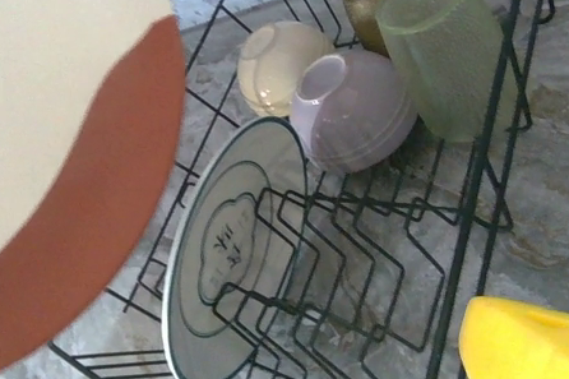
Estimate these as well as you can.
- Measured only along the gripper's pointing direction, how far away from the fingertips is the white plate seen at [223, 245]?
- About 22.6 centimeters.
